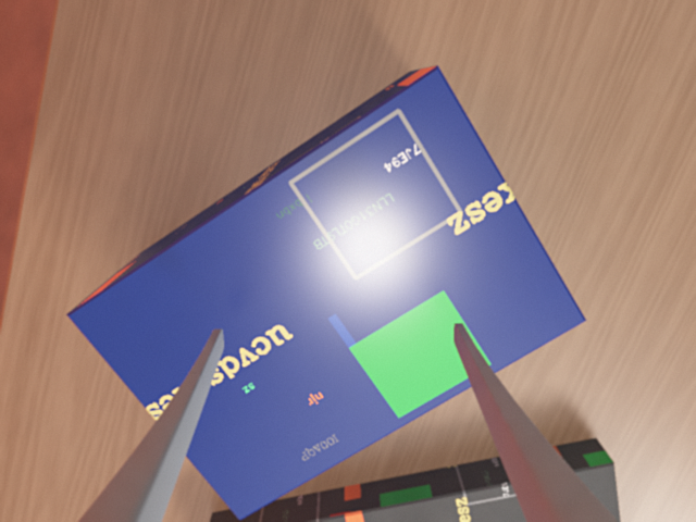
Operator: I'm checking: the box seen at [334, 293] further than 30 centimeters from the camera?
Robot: No
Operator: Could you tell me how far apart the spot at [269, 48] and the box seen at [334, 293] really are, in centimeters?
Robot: 10.4 centimeters
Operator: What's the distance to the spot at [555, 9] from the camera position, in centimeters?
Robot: Depth: 22.2 centimeters.
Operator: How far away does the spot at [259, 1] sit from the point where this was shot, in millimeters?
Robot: About 220 millimeters from the camera.
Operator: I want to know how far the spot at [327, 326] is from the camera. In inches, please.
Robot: Maybe 7.1 inches.
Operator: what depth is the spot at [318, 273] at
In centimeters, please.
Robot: It's about 17.6 centimeters away.
